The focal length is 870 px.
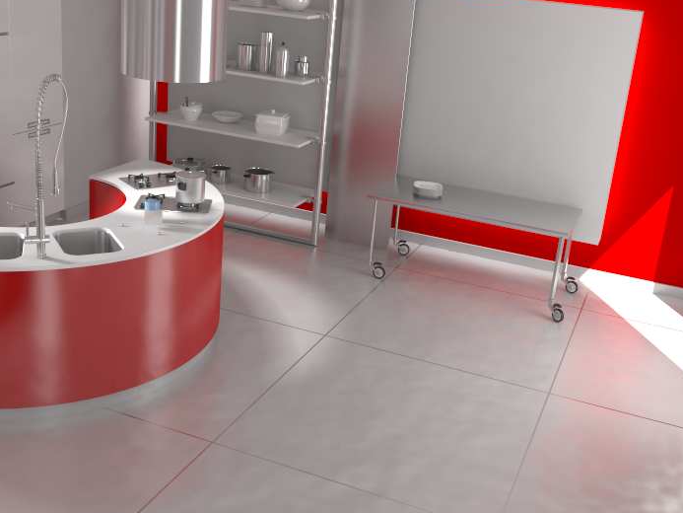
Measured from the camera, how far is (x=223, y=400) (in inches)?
197

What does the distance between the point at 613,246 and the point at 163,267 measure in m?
4.03

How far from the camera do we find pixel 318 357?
5594 millimetres

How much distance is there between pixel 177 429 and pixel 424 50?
3.81m

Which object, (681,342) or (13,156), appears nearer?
(681,342)

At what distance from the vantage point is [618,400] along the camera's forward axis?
17.8ft

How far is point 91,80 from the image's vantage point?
756 cm

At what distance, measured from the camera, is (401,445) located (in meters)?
4.72

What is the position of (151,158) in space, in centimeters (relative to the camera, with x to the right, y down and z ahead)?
(-173, -89, 790)

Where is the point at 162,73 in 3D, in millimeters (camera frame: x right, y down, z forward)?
(-1055, -1075, 5094)

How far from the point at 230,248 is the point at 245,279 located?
0.70m

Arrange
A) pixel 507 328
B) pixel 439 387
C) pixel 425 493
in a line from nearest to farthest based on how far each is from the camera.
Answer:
1. pixel 425 493
2. pixel 439 387
3. pixel 507 328

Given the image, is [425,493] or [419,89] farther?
[419,89]

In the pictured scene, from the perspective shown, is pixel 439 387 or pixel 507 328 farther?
pixel 507 328

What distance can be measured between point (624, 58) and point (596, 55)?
20 centimetres

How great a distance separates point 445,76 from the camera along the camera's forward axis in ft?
23.0

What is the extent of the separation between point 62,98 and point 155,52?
2544mm

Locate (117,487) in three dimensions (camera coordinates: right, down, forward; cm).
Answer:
(-106, 109, 416)

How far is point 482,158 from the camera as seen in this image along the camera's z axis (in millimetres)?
7094

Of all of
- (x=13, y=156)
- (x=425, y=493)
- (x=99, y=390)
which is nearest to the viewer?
(x=425, y=493)

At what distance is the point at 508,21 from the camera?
670cm

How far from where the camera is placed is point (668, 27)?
21.5 feet

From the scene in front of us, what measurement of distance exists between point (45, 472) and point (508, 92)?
4.45 metres
